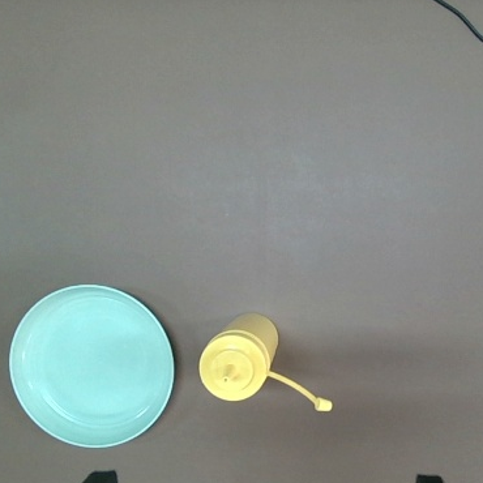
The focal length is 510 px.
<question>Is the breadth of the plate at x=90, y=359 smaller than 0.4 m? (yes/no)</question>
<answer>Yes.</answer>
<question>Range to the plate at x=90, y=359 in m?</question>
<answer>Roughly 0.618 m from the viewpoint.</answer>
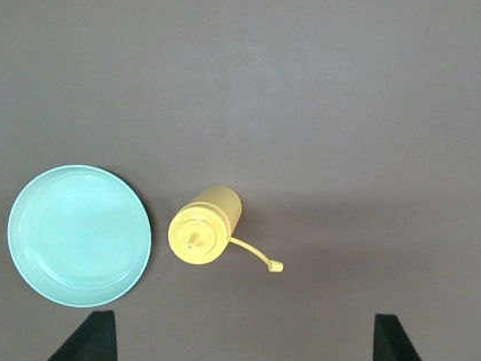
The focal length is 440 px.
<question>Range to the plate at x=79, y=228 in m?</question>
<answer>Roughly 0.616 m from the viewpoint.</answer>
